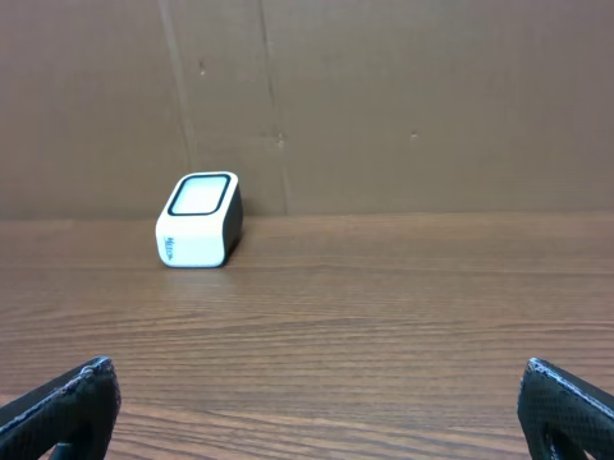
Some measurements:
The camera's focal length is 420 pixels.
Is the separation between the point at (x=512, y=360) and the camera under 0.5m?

Yes

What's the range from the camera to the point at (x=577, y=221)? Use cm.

About 54.0cm

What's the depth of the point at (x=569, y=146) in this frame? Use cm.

About 53.9cm

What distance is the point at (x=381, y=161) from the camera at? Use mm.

About 599mm

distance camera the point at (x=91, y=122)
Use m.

About 0.668m

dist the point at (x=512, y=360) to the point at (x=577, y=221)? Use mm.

About 303mm

